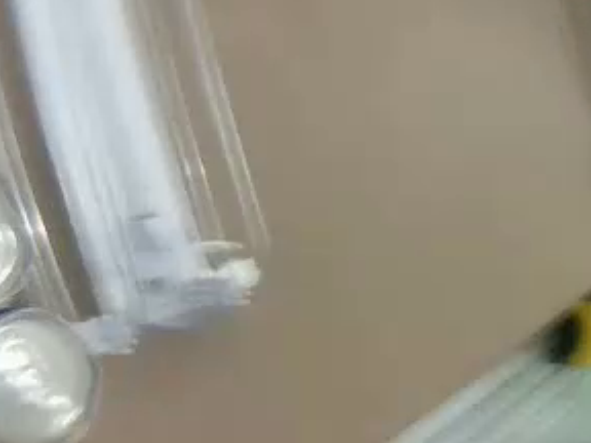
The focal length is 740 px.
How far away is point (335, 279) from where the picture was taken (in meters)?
0.499

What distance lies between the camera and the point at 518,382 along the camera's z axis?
2.608 feet

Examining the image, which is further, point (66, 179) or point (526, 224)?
point (526, 224)

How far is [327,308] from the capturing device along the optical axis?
493 mm

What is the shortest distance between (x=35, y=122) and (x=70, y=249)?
72mm

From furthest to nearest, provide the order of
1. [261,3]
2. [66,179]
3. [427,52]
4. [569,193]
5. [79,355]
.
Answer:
[569,193], [427,52], [261,3], [66,179], [79,355]

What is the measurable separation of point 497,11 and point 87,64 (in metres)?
0.376

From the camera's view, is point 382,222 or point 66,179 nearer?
point 66,179

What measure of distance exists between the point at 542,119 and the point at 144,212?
39.1 cm

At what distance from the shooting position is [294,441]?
0.470 meters

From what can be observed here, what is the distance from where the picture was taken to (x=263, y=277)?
467 mm

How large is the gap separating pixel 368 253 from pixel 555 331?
42.6 cm

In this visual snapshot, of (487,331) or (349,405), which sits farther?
(487,331)

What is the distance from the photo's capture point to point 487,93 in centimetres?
60.0

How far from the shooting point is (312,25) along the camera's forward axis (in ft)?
1.654

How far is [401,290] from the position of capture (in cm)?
53.1

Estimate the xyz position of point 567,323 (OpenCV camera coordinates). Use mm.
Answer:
(329, 123, 851)

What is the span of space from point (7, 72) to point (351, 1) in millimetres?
257

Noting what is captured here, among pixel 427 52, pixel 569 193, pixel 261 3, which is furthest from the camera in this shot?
pixel 569 193

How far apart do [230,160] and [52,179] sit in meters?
0.116

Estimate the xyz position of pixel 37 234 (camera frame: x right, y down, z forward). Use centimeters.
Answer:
(-14.0, 0.6, 38.7)

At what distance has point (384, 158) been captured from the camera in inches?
20.89

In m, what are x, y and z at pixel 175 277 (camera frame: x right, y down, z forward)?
(-0.070, 0.032, 0.422)
